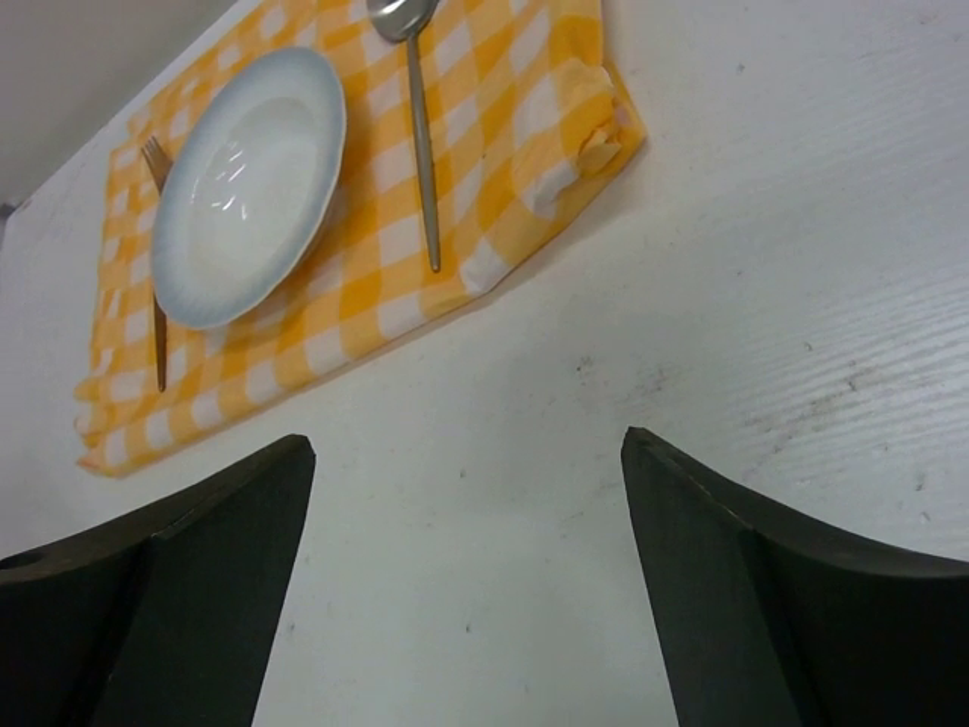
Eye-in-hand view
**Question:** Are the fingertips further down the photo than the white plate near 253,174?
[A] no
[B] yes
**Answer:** [B]

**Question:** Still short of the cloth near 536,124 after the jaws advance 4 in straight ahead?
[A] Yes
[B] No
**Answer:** [A]

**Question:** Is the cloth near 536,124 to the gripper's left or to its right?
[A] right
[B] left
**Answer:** [A]

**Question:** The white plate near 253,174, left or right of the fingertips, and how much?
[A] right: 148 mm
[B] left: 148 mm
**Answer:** [B]

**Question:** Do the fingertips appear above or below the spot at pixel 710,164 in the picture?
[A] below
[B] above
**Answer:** [A]

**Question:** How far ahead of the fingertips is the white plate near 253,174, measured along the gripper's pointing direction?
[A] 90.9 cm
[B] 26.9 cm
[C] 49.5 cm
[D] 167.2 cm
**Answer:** [B]

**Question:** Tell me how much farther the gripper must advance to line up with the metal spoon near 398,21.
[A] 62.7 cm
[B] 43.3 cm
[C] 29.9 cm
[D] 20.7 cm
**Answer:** [C]

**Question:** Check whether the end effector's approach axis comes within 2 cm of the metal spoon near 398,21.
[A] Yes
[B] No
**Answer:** [B]

